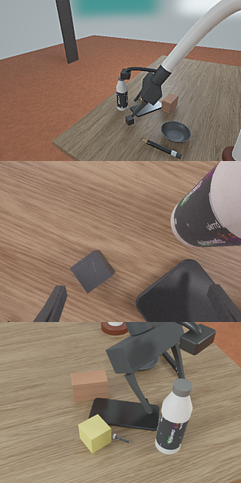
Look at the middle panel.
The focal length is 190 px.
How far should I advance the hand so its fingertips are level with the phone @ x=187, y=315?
1.3 centimetres
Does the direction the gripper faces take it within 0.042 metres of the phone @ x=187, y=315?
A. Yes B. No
B
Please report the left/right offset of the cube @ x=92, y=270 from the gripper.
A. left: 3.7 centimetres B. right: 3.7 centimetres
A
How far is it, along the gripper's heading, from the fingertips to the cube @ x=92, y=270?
2.4 centimetres
